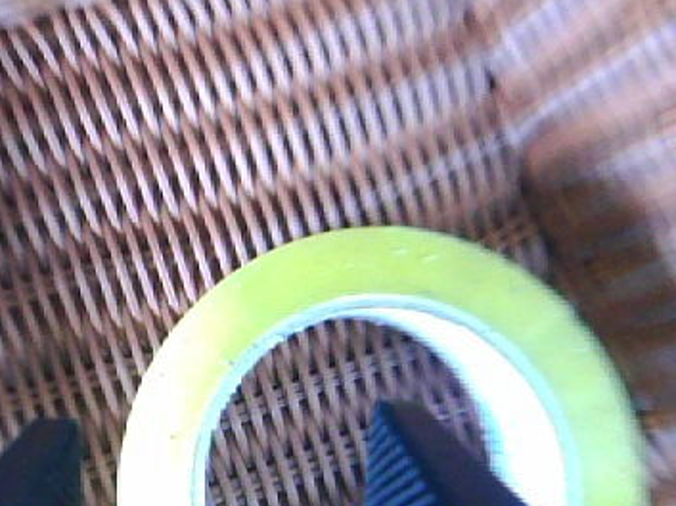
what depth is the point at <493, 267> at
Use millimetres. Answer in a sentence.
The distance between the lens and the point at <493, 267> is 217 millimetres.
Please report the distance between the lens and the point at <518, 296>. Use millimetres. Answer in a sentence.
Along the camera's viewing axis, the point at <518, 296> is 218 millimetres out.
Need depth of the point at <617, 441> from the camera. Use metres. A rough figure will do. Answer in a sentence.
From where the picture was taken, the point at <617, 441> is about 0.22 metres away.
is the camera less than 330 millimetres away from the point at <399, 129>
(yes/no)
Yes
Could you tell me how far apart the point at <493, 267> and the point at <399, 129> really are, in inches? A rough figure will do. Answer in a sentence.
The estimated distance from the point at <399, 129> to the point at <493, 267> is 2 inches.
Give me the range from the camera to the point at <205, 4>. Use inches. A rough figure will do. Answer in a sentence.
The point at <205, 4> lies at roughly 10 inches from the camera.
